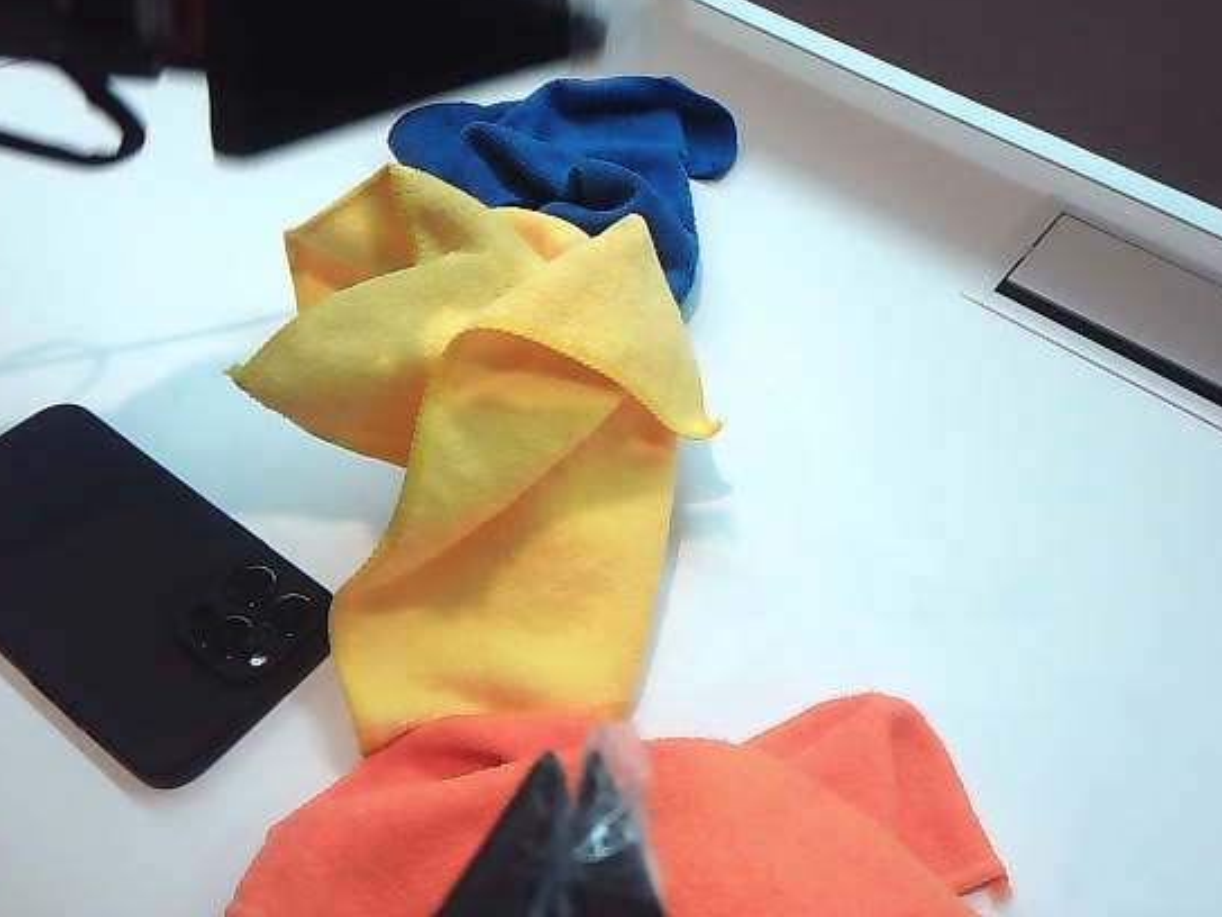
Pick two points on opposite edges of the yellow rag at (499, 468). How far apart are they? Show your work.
Actual span: about 21.9 cm
Edge pixels: (394, 164), (581, 705)
Span in the image = sqrt((581 - 394)^2 + (705 - 164)^2) = 572 px
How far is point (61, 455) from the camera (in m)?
0.39
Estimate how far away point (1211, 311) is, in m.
0.54
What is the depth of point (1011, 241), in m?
0.56
